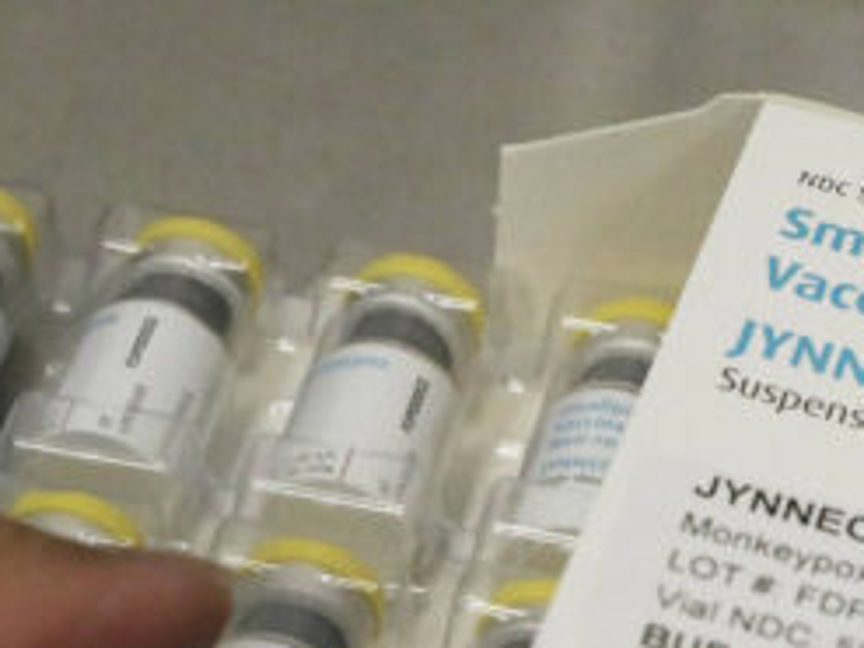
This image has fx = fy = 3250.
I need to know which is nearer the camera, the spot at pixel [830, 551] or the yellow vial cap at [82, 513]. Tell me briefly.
The spot at pixel [830, 551] is closer to the camera.
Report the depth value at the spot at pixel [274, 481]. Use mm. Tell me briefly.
The depth is 321 millimetres.
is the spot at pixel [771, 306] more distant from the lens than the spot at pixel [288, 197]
No.
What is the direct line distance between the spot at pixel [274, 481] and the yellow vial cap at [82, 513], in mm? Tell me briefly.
Just about 19 millimetres.
